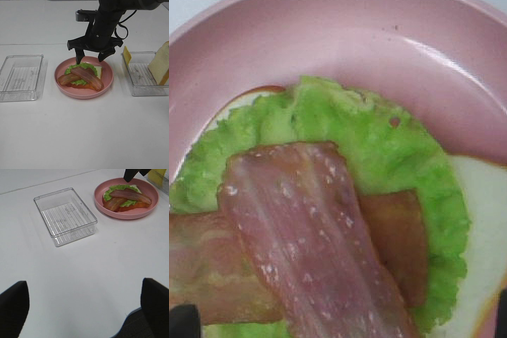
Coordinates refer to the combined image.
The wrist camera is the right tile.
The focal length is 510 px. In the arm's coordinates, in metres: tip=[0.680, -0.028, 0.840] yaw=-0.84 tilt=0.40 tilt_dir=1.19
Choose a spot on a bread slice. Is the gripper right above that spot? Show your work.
Bread slice: pixel (501, 210)
Going straight down, the gripper lands at: (366, 289)
Offset right in the picture ≈ 0.047 m
Offset up in the picture ≈ 0.027 m
Picture right, in the arm's axes = (cos(yaw), sin(yaw)) = (cos(-0.84), sin(-0.84)) = (0.667, -0.745)
Picture up, in the arm's axes = (-sin(yaw), cos(yaw)) = (0.745, 0.667)
Move = offset right · picture right + offset up · picture up = 0.047 · (0.667, -0.745) + 0.027 · (0.745, 0.667) = (0.051, -0.017) m
Goal = tip + move = (0.680, -0.028) + (0.051, -0.017) = (0.731, -0.045) m
Distance to move = √(0.051² + (-0.017)²) = 0.054 m
Lined up (within 0.02 m)? 0.054 ≥ 0.02, so no
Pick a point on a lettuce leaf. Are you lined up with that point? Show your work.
Lettuce leaf: pixel (359, 129)
Going straight down, the gripper lands at: (366, 289)
Offset right in the picture ≈ -0.003 m
Offset up in the picture ≈ 0.056 m
Picture right, in the arm's axes = (cos(yaw), sin(yaw)) = (cos(-0.84), sin(-0.84)) = (0.667, -0.745)
Picture up, in the arm's axes = (-sin(yaw), cos(yaw)) = (0.745, 0.667)
Move = offset right · picture right + offset up · picture up = -0.003 · (0.667, -0.745) + 0.056 · (0.745, 0.667) = (0.040, 0.040) m
Goal = tip + move = (0.680, -0.028) + (0.040, 0.040) = (0.720, 0.012) m
Distance to move = √(0.040² + 0.040²) = 0.057 m
Lined up (within 0.02 m)? 0.057 ≥ 0.02, so no
